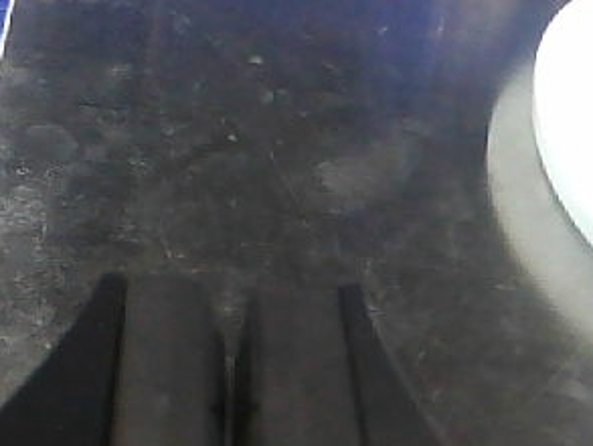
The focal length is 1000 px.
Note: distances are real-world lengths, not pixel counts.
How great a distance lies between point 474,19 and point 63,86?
178 millimetres

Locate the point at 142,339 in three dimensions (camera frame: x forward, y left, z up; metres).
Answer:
(0.101, 0.016, -0.012)

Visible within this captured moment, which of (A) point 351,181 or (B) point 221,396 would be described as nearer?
(B) point 221,396

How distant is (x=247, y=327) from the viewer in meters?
0.105

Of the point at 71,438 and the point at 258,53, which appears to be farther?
the point at 258,53

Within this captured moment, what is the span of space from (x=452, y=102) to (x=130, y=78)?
0.125 meters

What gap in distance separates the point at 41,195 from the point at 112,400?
232 mm

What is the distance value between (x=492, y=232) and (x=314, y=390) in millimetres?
273

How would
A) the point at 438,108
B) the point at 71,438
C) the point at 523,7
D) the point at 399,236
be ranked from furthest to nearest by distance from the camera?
the point at 523,7
the point at 438,108
the point at 399,236
the point at 71,438

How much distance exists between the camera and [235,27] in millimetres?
379

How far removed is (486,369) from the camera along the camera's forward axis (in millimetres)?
327

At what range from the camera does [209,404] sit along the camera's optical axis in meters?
0.094

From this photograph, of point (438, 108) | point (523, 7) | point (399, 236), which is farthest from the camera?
point (523, 7)

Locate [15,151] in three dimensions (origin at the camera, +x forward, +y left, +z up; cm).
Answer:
(32.1, 9.2, 2.3)

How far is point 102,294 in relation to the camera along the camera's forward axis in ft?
0.363

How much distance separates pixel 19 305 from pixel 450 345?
0.135m

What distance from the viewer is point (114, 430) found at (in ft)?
0.291

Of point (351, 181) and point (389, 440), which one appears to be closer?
point (389, 440)

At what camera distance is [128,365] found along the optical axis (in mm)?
97

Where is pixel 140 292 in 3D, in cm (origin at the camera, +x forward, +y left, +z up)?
(10.9, 1.7, -0.8)

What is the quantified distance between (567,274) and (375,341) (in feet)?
0.875

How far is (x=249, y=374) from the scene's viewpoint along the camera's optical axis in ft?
0.316

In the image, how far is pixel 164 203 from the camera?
325mm
